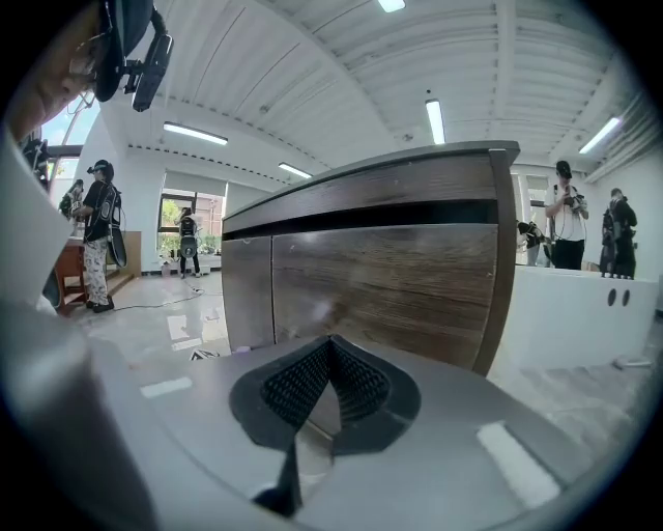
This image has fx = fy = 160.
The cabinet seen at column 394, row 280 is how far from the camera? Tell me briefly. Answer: Maybe 16.6 cm.
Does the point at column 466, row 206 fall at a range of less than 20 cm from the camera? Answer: yep
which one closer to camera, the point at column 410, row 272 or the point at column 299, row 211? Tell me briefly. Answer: The nearer one is the point at column 410, row 272.
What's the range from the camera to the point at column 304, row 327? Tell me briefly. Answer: I'd estimate 26.3 cm.
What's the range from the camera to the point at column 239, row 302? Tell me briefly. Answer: Estimated at 45.4 cm.
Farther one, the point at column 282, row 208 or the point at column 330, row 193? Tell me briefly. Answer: Looks like the point at column 282, row 208.
